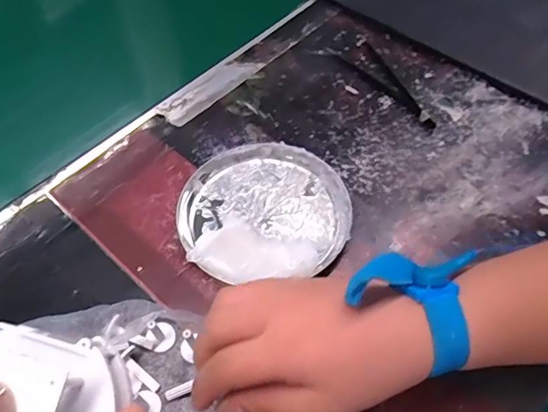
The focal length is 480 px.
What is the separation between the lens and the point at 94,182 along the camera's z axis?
39.3 centimetres

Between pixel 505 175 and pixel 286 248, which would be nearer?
pixel 286 248

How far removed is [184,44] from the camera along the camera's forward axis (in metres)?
0.96

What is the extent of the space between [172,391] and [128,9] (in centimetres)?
81.1

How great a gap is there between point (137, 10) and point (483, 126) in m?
0.72

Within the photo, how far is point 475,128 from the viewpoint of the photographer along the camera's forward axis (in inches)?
16.65

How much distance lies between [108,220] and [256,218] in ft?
0.38

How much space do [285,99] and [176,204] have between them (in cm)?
14.8

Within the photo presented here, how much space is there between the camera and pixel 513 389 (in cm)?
29.3

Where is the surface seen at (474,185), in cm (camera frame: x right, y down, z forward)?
(15.5, -1.5, 39.1)

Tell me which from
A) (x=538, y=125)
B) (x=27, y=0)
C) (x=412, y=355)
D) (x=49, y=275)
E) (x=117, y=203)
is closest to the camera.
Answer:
(x=412, y=355)

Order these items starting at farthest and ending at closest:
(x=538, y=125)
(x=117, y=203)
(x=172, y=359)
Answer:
(x=538, y=125), (x=117, y=203), (x=172, y=359)

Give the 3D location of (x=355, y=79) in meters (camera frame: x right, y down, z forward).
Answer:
(0.074, -0.114, 0.460)

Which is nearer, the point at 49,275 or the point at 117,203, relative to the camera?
the point at 49,275

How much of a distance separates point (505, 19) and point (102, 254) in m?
0.45

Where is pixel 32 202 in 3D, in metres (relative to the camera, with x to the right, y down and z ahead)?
(-0.199, -0.002, 0.382)

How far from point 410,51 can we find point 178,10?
1.950 feet

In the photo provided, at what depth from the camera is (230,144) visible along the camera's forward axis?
0.42 metres

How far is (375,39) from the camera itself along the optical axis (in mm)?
500

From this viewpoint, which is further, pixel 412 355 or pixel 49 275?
pixel 49 275

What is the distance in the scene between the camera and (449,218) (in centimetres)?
37.3

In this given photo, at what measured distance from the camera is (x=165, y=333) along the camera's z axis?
0.32m

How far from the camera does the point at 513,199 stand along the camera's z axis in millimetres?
381
